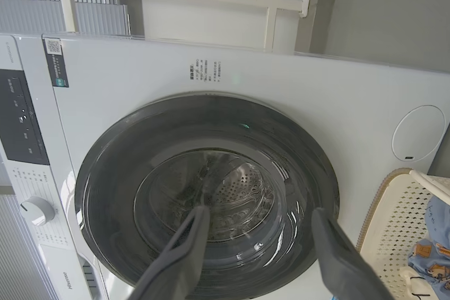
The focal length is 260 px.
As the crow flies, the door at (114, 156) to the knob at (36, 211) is 20.6 cm.
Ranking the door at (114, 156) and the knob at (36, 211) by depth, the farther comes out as the knob.
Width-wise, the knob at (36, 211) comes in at 5.1 cm.
